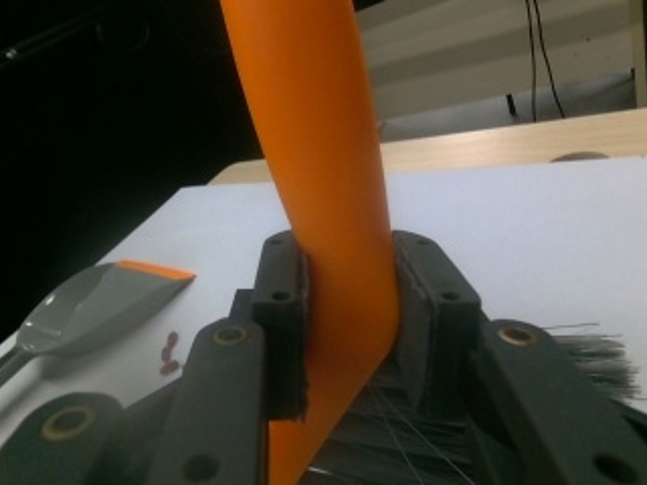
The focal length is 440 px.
camera-to-pixel (520,31) distance ... 1.232 meters
camera-to-pixel (213,275) distance ... 0.420 meters
camera-to-pixel (207,342) distance ... 0.067 meters
camera-to-pixel (439,29) distance ... 1.342 meters
